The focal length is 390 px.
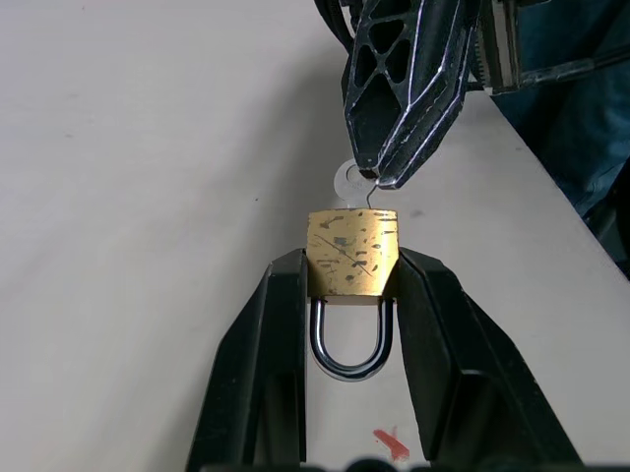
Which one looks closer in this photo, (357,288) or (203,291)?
(357,288)

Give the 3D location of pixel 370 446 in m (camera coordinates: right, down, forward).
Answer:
(0.020, 0.075, 0.137)

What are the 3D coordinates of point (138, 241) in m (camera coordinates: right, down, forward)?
(-0.085, 0.002, 0.186)

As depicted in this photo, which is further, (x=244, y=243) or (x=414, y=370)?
(x=244, y=243)

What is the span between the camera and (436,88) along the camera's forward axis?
0.290 feet

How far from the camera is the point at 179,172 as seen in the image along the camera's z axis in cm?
21.4

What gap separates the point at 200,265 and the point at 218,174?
2.35 inches

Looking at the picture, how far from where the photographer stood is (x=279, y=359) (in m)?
0.06

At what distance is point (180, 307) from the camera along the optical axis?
17.0cm

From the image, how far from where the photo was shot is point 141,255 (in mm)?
182

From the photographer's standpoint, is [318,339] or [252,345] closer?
[252,345]

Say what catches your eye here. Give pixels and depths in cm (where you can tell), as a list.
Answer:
- brass padlock [351,252]: 9.2 cm
- key [349,180]

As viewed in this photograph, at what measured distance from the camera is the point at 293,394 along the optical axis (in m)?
0.06

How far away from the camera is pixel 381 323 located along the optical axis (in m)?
0.09

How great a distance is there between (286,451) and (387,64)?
0.08 metres

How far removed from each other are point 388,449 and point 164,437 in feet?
0.26

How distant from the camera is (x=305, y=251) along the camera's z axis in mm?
96

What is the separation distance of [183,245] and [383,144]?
0.13 meters
